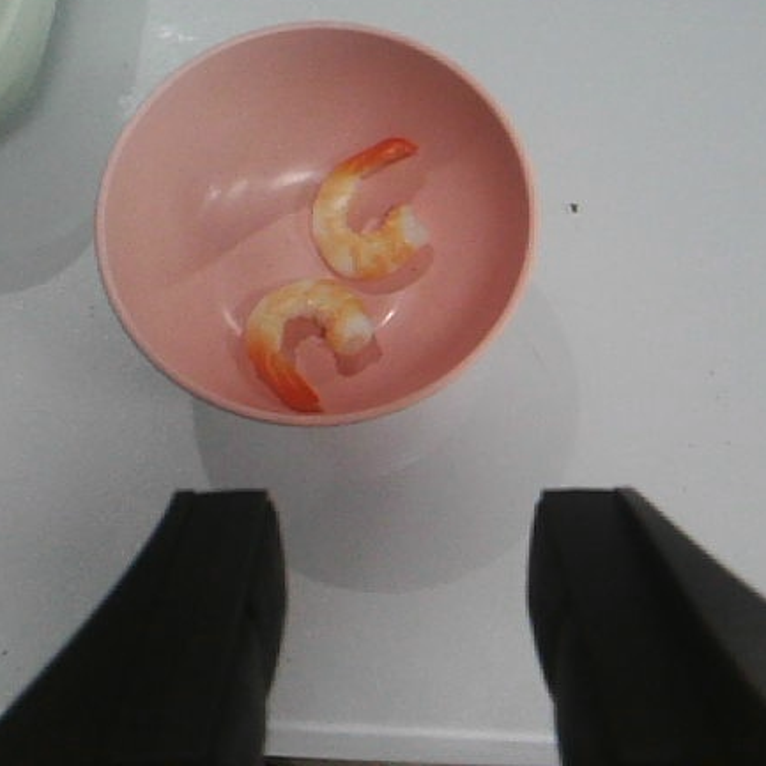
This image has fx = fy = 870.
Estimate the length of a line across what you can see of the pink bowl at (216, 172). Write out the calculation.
Real size ≈ 13.2 cm
Edge pixels: (96, 223), (533, 223)
Size in pixels = 533 - 96 = 437 px
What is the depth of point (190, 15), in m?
0.360
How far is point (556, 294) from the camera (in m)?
0.322
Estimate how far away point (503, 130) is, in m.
0.275
